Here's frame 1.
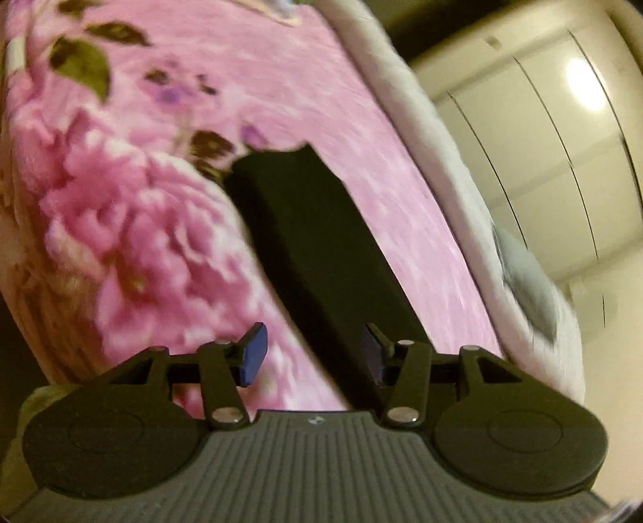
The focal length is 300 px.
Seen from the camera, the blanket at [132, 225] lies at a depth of 136 mm.
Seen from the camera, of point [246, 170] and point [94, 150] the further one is point [246, 170].
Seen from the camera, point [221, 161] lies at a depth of 207 mm.
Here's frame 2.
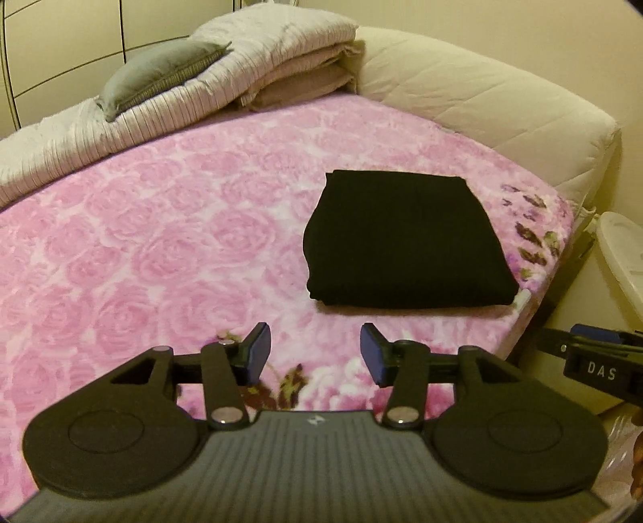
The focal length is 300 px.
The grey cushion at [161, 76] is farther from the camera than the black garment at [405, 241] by 284 mm.
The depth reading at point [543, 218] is 438 mm.
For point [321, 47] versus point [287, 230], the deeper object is point [321, 47].
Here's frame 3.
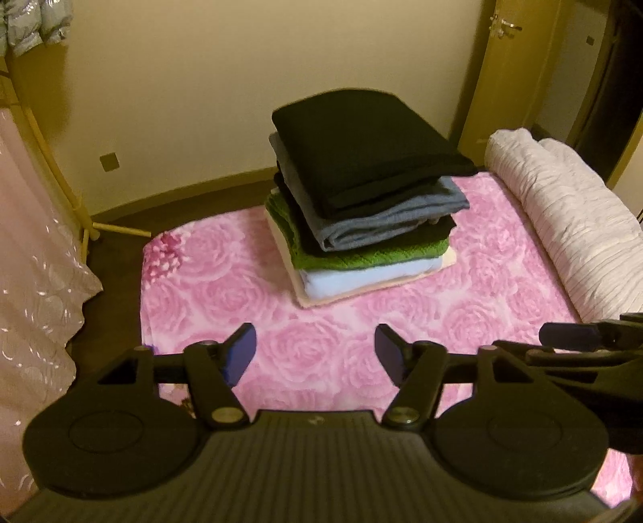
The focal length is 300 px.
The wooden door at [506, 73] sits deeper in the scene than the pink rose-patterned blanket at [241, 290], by 732 mm.
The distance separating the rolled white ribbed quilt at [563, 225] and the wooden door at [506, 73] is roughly 1313 mm.
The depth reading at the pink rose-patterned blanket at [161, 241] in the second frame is 375 mm.
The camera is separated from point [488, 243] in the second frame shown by 313 mm.
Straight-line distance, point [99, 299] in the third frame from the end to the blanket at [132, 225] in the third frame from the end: 45 mm.
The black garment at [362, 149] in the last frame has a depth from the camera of 337 mm.
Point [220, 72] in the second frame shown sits 639 mm from the camera.
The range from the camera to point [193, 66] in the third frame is 969 mm.
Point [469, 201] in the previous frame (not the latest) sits 361 mm from the camera.
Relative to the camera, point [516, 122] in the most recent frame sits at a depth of 1584 mm.
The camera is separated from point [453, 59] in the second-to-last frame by 651 mm.
